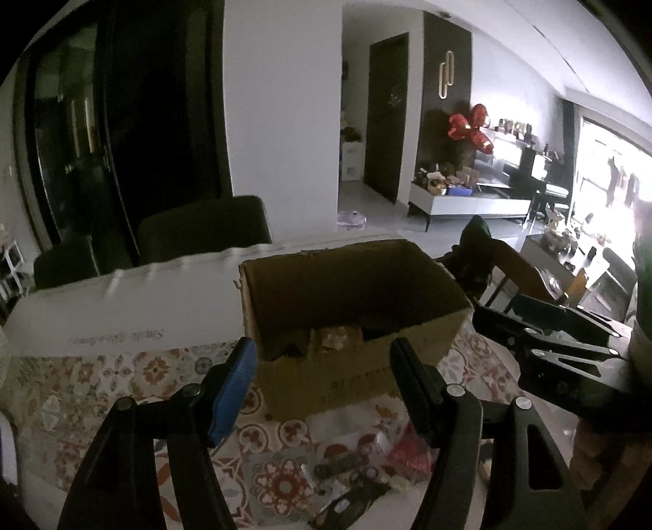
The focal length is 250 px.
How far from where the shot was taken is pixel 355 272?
0.344 m

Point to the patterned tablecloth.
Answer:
(135, 374)

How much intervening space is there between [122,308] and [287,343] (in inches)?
15.72

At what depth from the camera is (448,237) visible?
219.6cm

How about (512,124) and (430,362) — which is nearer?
(430,362)

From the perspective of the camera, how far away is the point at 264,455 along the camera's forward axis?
242 mm

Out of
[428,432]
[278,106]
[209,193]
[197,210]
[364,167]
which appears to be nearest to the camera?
[428,432]

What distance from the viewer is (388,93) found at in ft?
7.568

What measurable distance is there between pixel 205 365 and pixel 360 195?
9.826 ft

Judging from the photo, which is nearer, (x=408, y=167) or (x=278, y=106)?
(x=278, y=106)

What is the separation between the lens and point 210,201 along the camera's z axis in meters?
0.595

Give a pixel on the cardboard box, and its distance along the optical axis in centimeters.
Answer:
[354,379], 24.1 centimeters

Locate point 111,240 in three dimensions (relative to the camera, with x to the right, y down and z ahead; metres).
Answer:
(-1.400, -0.245, 1.204)

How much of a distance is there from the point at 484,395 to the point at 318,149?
130.3 cm

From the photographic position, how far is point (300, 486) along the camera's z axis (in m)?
0.212

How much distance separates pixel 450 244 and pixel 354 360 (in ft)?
7.302

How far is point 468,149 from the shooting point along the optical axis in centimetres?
202.6

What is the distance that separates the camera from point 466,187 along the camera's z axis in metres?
2.082

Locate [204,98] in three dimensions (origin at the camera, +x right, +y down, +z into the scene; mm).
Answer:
(-615, -929, 952)

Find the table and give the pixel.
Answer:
(102, 301)
